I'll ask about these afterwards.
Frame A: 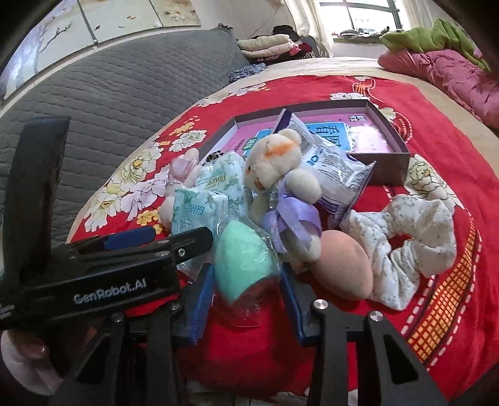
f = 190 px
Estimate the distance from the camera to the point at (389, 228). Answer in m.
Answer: Around 0.126 m.
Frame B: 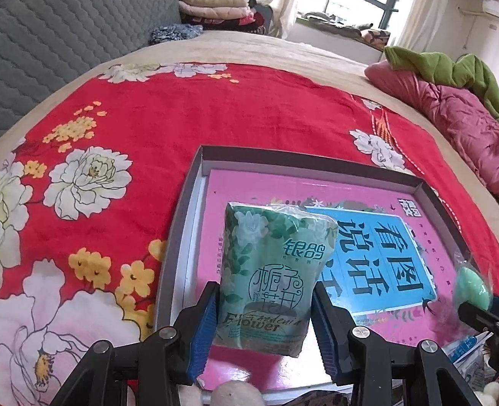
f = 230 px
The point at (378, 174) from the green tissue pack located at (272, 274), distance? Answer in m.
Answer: Around 0.240 m.
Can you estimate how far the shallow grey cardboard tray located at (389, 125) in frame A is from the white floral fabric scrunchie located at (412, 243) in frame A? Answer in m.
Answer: Around 0.186 m.
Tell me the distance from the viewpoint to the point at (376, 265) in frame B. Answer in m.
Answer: Around 0.188 m.
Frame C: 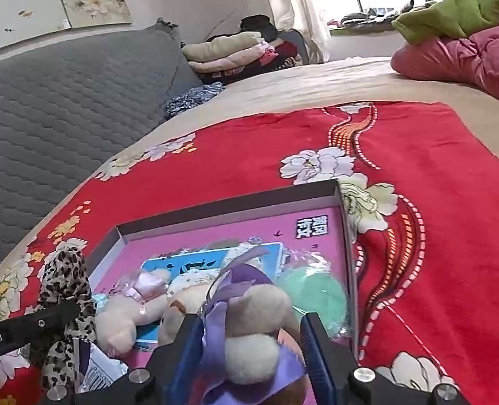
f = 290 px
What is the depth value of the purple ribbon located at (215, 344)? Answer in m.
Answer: Around 0.104 m.
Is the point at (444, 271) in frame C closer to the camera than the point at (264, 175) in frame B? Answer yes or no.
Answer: Yes.
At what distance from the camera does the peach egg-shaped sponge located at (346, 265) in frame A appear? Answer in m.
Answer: Around 0.105 m.
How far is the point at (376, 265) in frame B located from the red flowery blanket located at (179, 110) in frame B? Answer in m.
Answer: Around 0.325 m.
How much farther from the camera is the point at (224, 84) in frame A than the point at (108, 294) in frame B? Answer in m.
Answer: 0.961 m.
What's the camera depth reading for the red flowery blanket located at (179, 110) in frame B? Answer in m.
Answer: Around 0.323 m.
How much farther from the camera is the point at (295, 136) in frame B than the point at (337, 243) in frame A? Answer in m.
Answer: 0.211 m.
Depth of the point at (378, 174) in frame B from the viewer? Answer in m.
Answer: Around 0.268 m.
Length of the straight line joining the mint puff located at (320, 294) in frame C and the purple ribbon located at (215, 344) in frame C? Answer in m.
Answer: Around 0.076 m.
